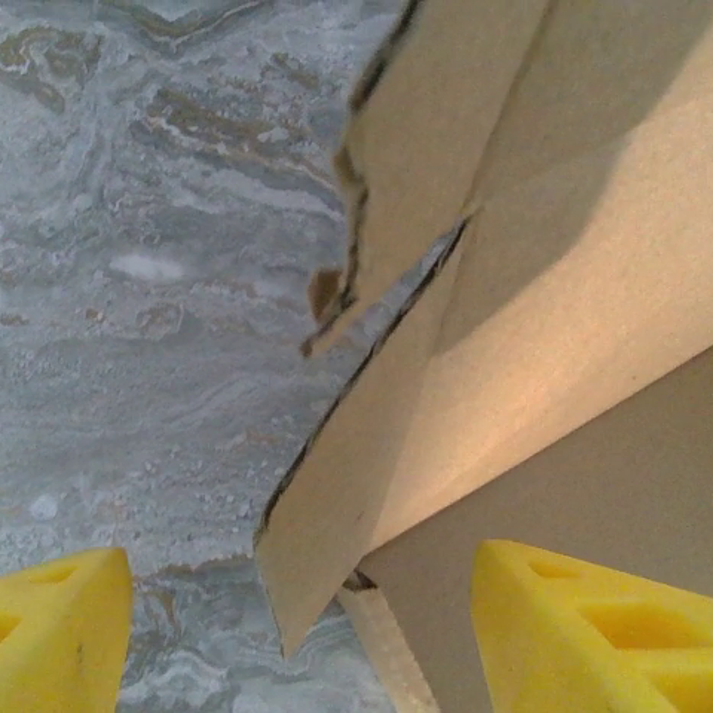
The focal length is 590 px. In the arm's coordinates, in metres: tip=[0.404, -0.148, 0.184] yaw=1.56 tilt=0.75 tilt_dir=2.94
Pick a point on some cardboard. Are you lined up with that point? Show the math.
Cardboard: pixel (646, 490)
Spot straight below the gripper: (229, 545)
Offset right in the picture ≈ 0.207 m
Offset up in the picture ≈ 0.025 m
Picture right, in the arm's axes = (cos(yaw), sin(yaw)) = (cos(1.56), sin(1.56)) = (0.011, 1.000)
Picture up, in the arm's axes = (-sin(yaw), cos(yaw)) = (-1.000, 0.011)
Move = offset right × picture right + offset up × picture up = 0.207 × (0.011, 1.000) + 0.025 × (-1.000, 0.011) = (-0.023, 0.207) m
New position = tip + move = (0.404, -0.148) + (-0.023, 0.207) = (0.381, 0.059) m
Length of the move = √((-0.023)² + 0.207²) = 0.208 m
Lined up (within 0.02 m)? 0.208 ≥ 0.02, so no
